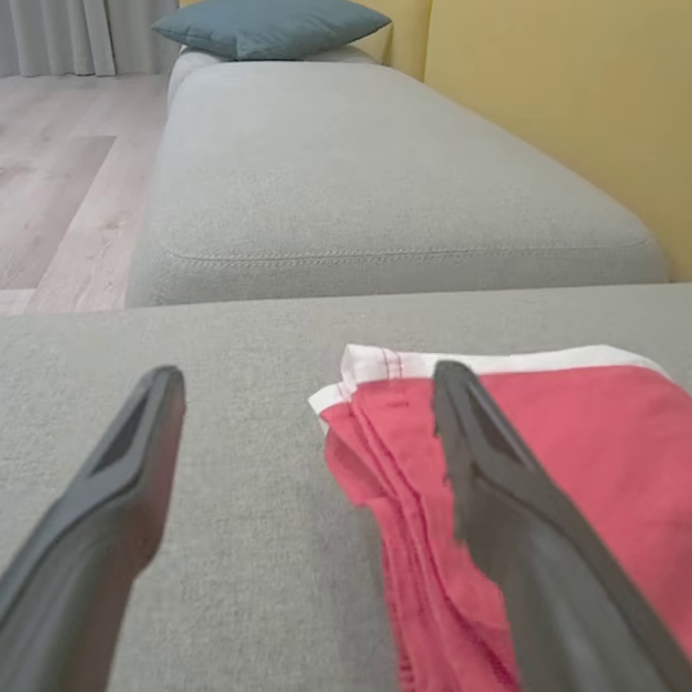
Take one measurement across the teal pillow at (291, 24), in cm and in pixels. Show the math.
Actual span: about 63.9 cm
Opposite edges: (155, 24), (387, 24)
Span in pixels = 387 - 155 = 232 px
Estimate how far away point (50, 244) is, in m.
1.43
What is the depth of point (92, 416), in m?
0.31
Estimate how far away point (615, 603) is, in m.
0.06
